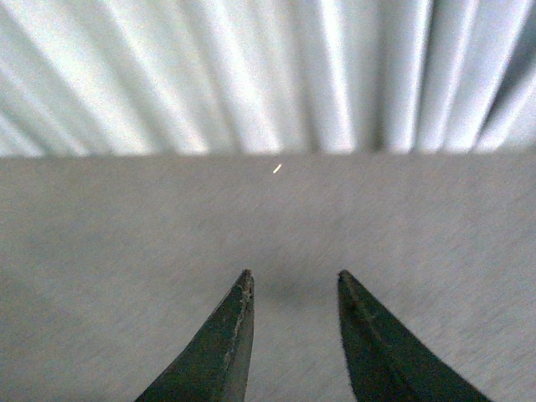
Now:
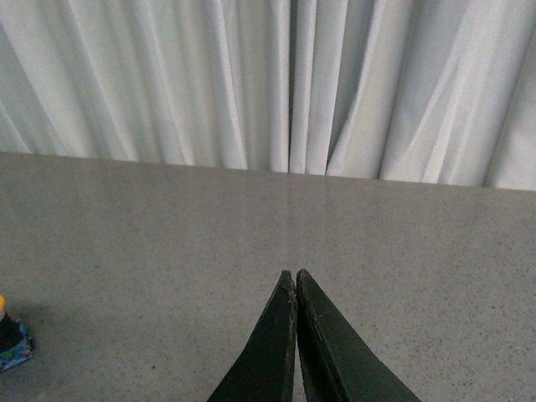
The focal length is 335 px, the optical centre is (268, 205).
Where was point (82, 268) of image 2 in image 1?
hidden
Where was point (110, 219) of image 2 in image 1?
[201, 257]
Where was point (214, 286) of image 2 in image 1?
hidden
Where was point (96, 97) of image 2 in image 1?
[145, 83]
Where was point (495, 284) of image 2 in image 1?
out of view
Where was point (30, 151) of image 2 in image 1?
[84, 150]
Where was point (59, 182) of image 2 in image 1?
[126, 197]
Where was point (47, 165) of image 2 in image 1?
[107, 169]
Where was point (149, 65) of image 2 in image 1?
[208, 29]
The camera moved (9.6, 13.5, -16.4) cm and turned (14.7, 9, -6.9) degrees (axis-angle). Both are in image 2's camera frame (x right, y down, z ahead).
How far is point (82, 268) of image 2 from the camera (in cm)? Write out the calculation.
Match in image 1: hidden, so can't triangulate
Estimated depth ≈ 45.3 cm
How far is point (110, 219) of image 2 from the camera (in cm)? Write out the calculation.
Match in image 1: (201, 257)
Lens distortion: small
Without the rotation = (201, 257) rotated by (-14.7, -9, 6.9) degrees = (124, 343)
Parallax in y = 343 - 219 = 124 px
Pixels from centre = 343 - 205 = 138 px
Depth = (focal length × move down - pixels from centre × move ahead) / parallax = (335 × 13.5 - 138 × (-16.4)) / 124 = (4522.5 - (-2263.2)) / 124 = 6785.7 / 124 = 54.7 cm
